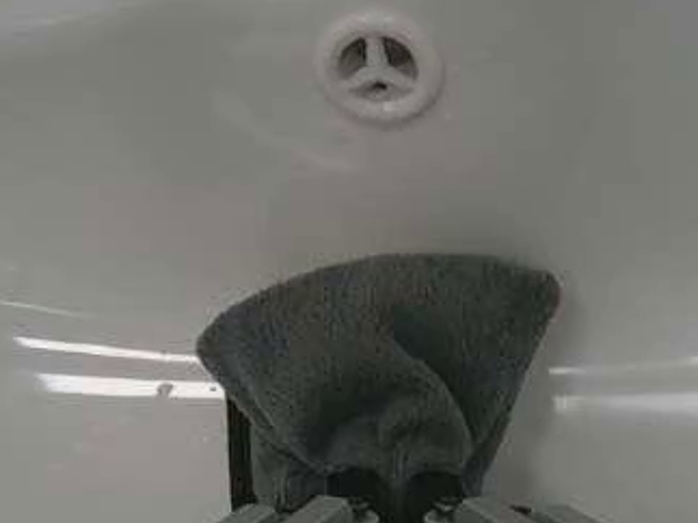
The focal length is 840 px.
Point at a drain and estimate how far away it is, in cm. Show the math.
Pixel: (374, 61)
Edge pixels: (316, 66), (439, 66)
Size in the image = 439 - 316 = 123 px
Physical size ~ 2.6 cm
Depth = focal length * physical size / size in the image = 840 * 2.6 / 123 = 17.8 cm
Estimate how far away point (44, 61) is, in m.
0.191
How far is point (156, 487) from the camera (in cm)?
22.9
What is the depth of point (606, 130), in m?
0.170
